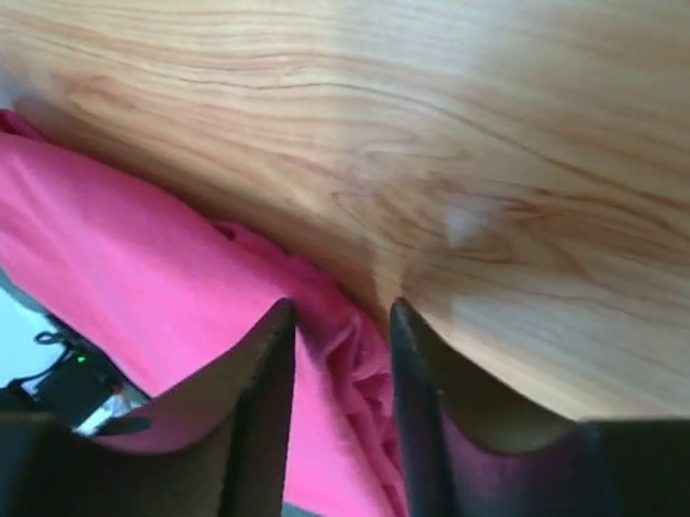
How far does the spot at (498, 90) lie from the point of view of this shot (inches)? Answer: 3.5 inches
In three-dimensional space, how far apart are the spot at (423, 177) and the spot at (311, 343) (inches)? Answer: 2.3 inches
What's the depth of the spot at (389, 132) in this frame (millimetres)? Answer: 113 millimetres
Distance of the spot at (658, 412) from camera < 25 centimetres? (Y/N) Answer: Y
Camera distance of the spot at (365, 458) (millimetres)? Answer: 176 millimetres
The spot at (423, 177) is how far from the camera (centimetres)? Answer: 11.5 centimetres
